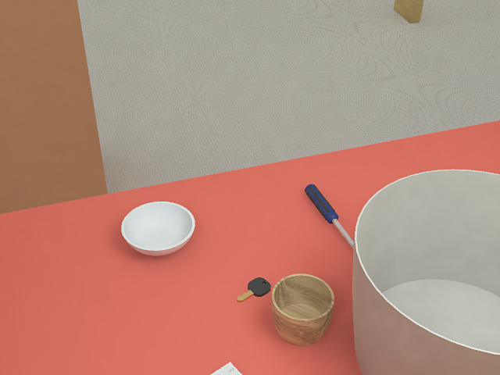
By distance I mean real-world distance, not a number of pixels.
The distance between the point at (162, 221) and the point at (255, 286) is 14 centimetres.
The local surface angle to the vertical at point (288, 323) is 2°.
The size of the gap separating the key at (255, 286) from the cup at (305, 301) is 3 centimetres.
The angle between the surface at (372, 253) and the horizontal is 84°.
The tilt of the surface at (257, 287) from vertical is 90°.
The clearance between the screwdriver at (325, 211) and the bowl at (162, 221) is 15 centimetres.
